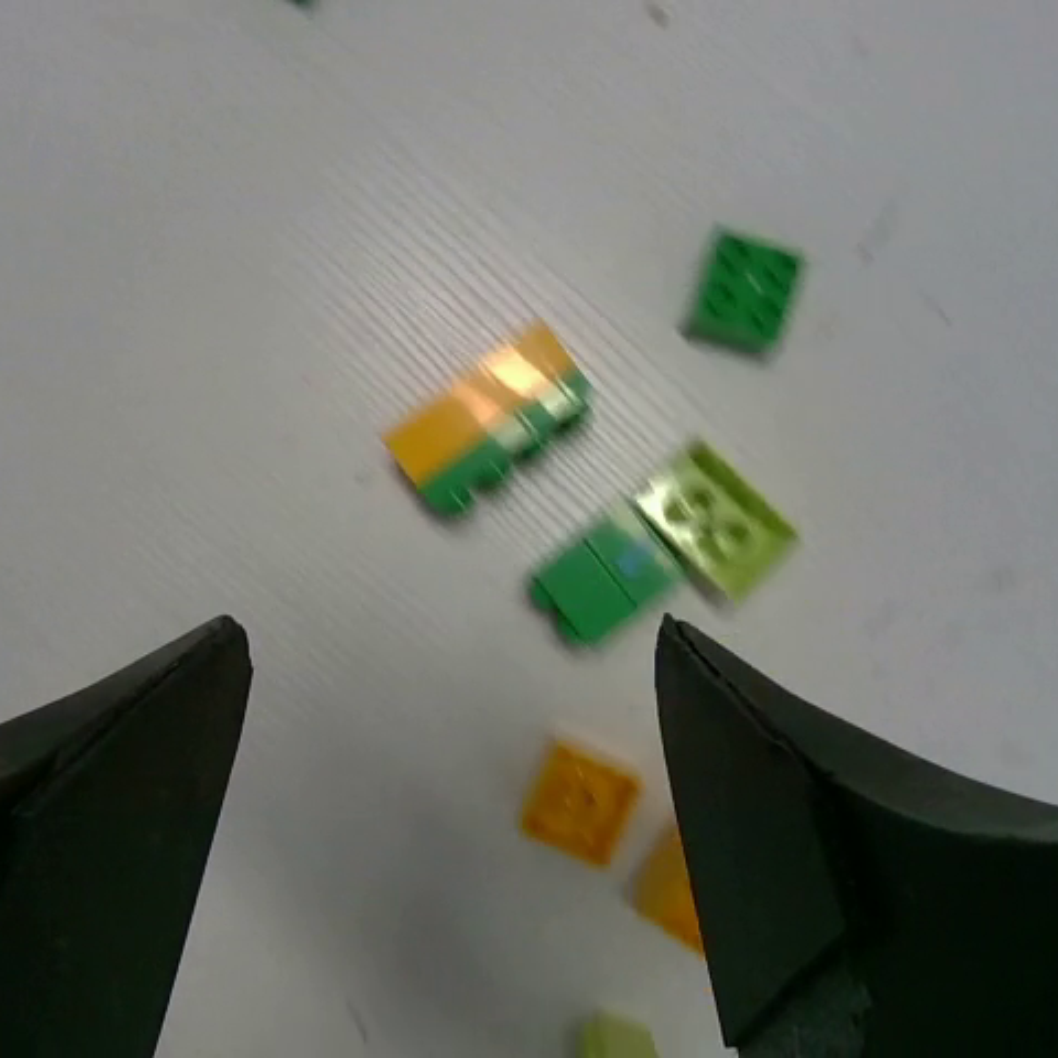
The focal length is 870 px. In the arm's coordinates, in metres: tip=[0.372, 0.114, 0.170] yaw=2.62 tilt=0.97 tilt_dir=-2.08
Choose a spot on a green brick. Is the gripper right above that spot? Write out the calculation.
Green brick: at (748, 281)
Going straight down, the gripper lands at: (474, 627)
Error right in the picture ≈ 0.090 m
Error up in the picture ≈ 0.115 m
Picture right, in the arm's axes = (cos(yaw), sin(yaw)) = (cos(2.62), sin(2.62)) = (-0.867, 0.498)
Picture up, in the arm's axes = (-sin(yaw), cos(yaw)) = (-0.498, -0.867)
Move = error right · picture right + error up · picture up = 0.090 · (-0.867, 0.498) + 0.115 · (-0.498, -0.867) = (-0.135, -0.055) m
New position = tip + move = (0.372, 0.114) + (-0.135, -0.055) = (0.237, 0.059) m
Distance to move = √((-0.135)² + (-0.055)²) = 0.146 m
Lined up (within 0.02 m)? 0.146 ≥ 0.02, so no
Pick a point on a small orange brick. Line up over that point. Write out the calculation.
Small orange brick: at (578, 810)
Going straight down, the gripper lands at: (474, 627)
Error right in the picture ≈ 0.035 m
Error up in the picture ≈ -0.058 m
Picture right, in the arm's axes = (cos(yaw), sin(yaw)) = (cos(2.62), sin(2.62)) = (-0.867, 0.498)
Picture up, in the arm's axes = (-sin(yaw), cos(yaw)) = (-0.498, -0.867)
Move = error right · picture right + error up · picture up = 0.035 · (-0.867, 0.498) + (-0.058) · (-0.498, -0.867) = (-0.001, 0.068) m
New position = tip + move = (0.372, 0.114) + (-0.001, 0.068) = (0.371, 0.182) m
Distance to move = √((-0.001)² + 0.068²) = 0.068 m
Lined up before the move (within 0.02 m)? 0.068 ≥ 0.02, so no
